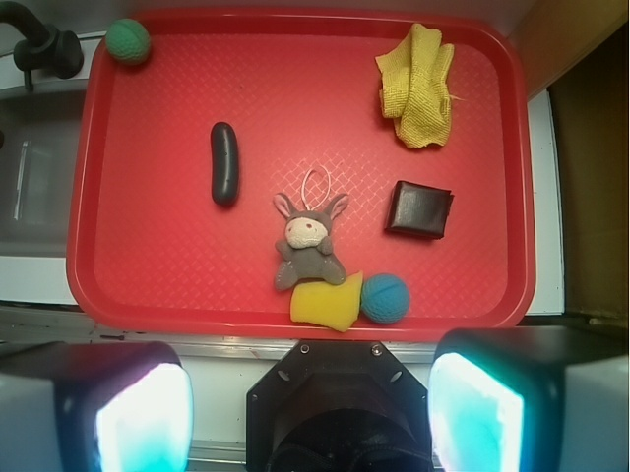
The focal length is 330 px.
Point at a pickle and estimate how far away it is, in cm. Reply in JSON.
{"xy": [224, 162], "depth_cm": 28.3}
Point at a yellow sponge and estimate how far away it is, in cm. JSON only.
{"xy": [327, 301], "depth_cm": 26.9}
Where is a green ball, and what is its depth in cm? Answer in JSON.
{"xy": [129, 40], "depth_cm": 28.9}
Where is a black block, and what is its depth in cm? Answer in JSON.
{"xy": [418, 208], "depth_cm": 27.9}
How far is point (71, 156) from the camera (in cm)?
32.3
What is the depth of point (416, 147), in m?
0.302
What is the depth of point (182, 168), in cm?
30.6
